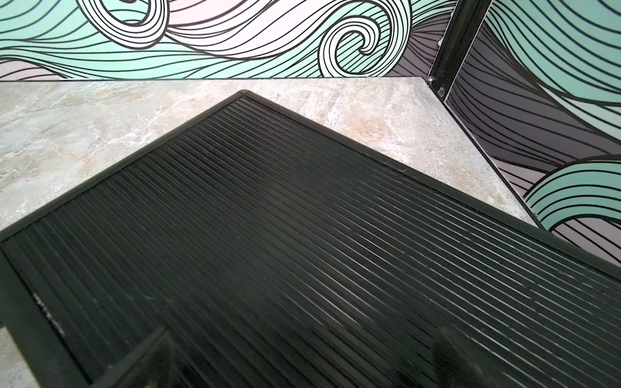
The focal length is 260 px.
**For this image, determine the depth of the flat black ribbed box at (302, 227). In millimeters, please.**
158 millimeters.

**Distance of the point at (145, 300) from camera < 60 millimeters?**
Nope.

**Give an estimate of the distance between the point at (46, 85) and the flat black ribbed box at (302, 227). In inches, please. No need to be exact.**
16 inches.

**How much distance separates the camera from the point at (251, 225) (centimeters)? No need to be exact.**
16 centimeters.

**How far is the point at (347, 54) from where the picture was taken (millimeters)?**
418 millimeters.

